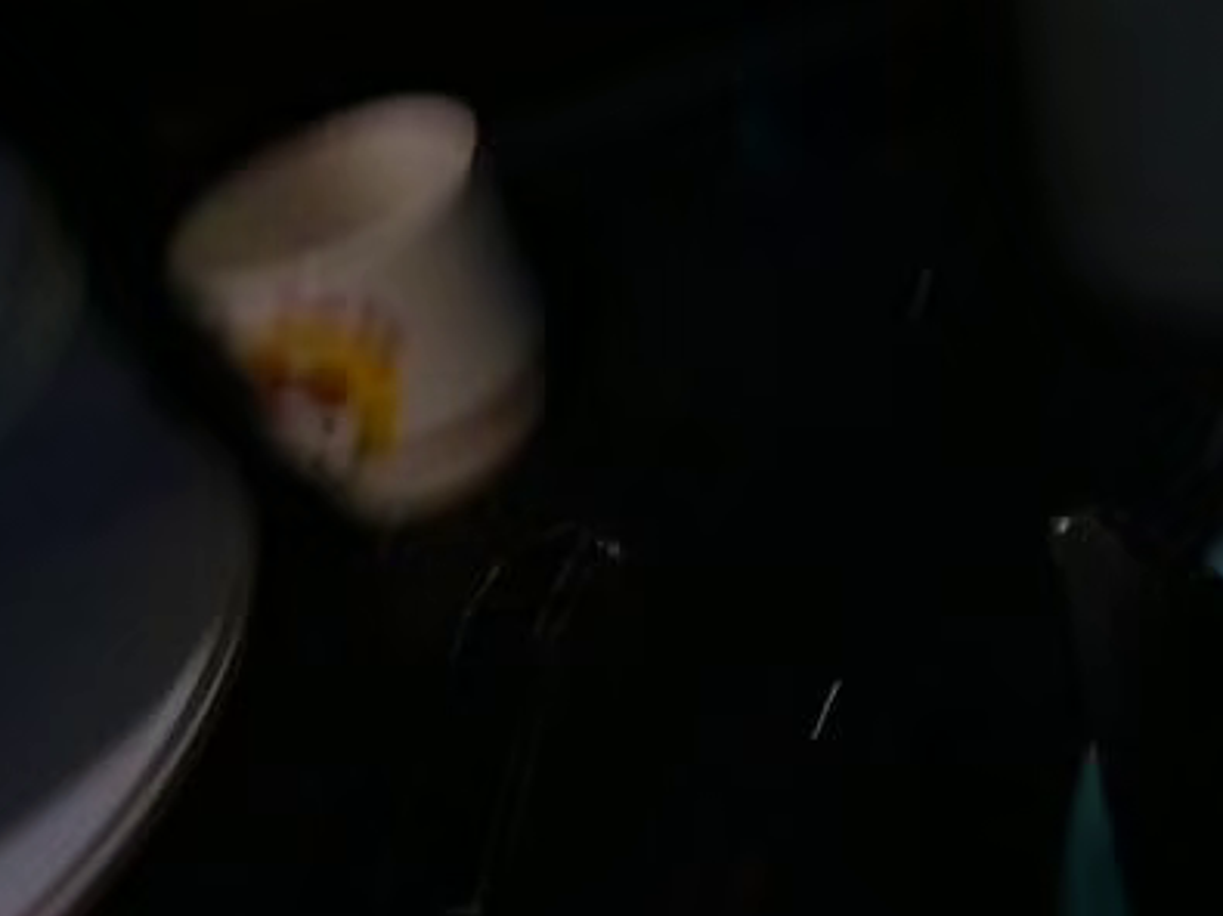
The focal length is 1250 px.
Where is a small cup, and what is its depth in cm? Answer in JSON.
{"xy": [354, 273], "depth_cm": 29.4}
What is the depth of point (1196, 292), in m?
0.309
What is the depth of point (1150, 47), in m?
0.274
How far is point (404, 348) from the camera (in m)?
0.307
